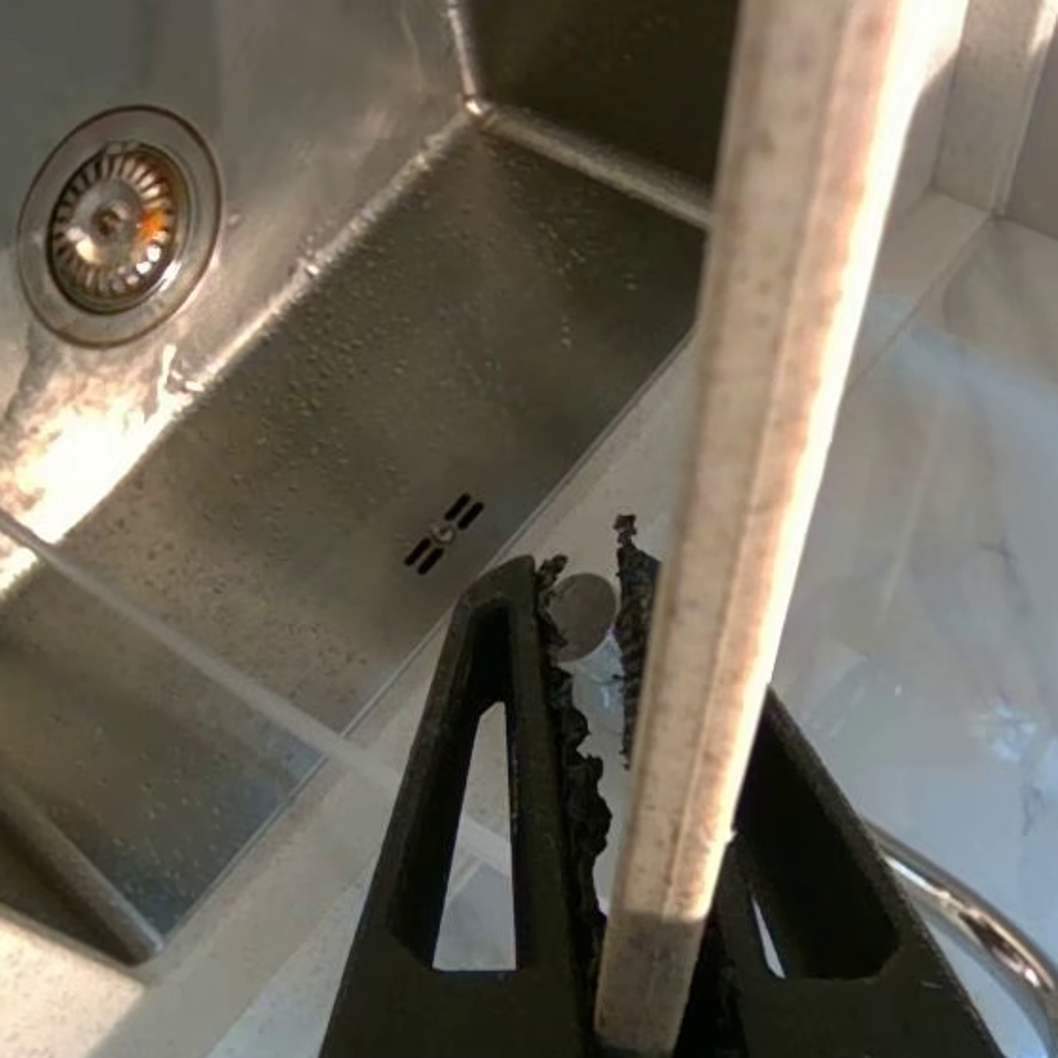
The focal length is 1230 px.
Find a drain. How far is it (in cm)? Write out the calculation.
Position in the image: (120, 205)
Edges: (64, 335), (174, 117)
Span in pixels = sqrt((174 - 64)^2 + (335 - 117)^2) = 244 px
Actual span: about 11.3 cm
Distance = focal length * actual span / span in pixels = 1230 * 11.3 / 244 = 57.0 cm
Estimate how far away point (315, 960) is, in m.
0.615
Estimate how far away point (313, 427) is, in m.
0.646
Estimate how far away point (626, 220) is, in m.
0.684
